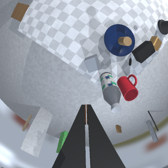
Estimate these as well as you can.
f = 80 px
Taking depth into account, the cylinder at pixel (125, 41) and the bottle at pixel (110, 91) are 18.8 cm apart.
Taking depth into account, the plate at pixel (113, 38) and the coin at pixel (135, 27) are 13.3 cm apart.
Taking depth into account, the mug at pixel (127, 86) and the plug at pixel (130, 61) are 12.5 cm apart.
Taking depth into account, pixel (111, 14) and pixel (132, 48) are 17.6 cm apart.
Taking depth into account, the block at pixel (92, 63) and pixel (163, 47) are 166.3 cm apart.
